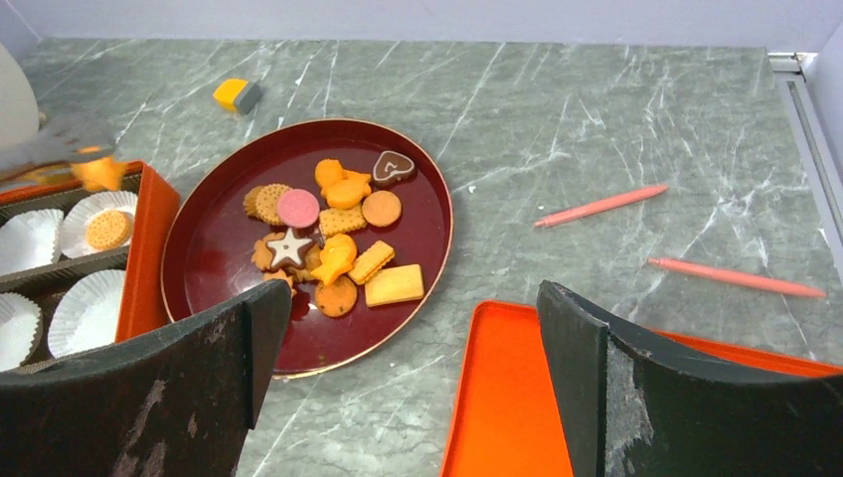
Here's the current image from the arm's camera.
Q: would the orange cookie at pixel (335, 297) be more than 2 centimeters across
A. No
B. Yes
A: B
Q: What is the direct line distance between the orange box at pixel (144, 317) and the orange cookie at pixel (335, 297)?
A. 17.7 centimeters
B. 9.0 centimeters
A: A
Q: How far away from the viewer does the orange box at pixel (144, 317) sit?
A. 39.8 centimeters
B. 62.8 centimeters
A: A
